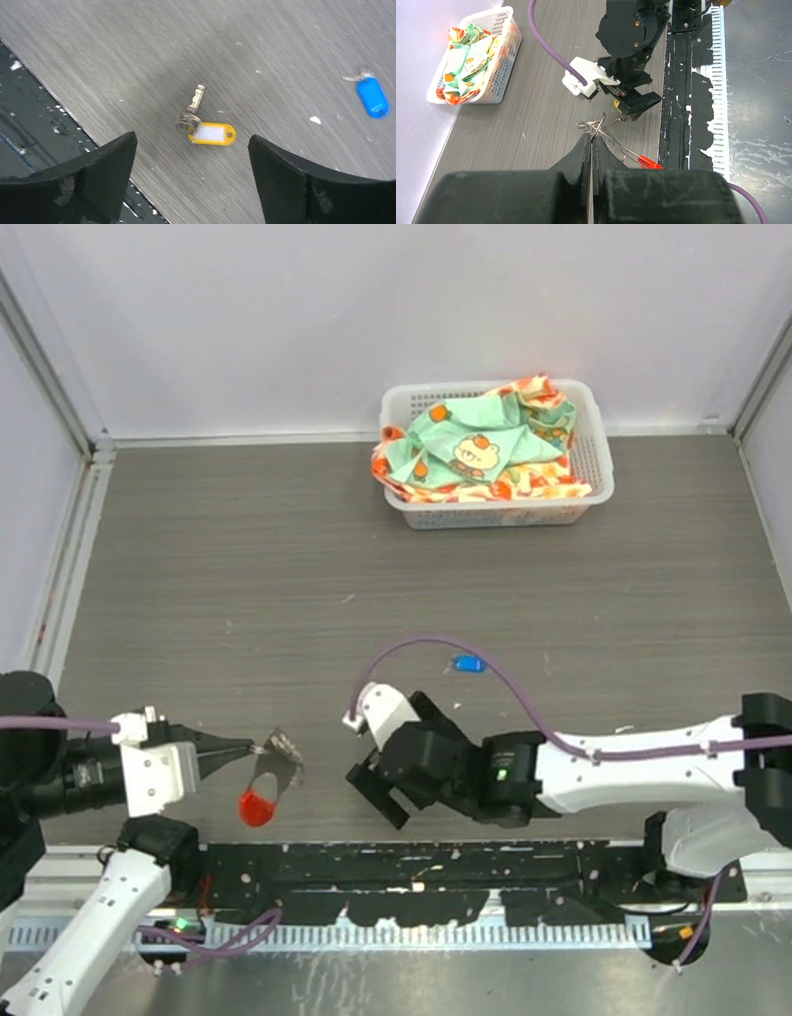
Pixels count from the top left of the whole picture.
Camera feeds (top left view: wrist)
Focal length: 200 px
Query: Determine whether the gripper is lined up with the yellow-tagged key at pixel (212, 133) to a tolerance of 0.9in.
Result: No.
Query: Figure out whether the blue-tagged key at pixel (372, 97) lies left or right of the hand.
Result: right
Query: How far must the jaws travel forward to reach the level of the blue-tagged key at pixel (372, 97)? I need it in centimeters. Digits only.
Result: 7
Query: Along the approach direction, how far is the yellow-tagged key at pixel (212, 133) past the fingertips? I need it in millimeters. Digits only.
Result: 36
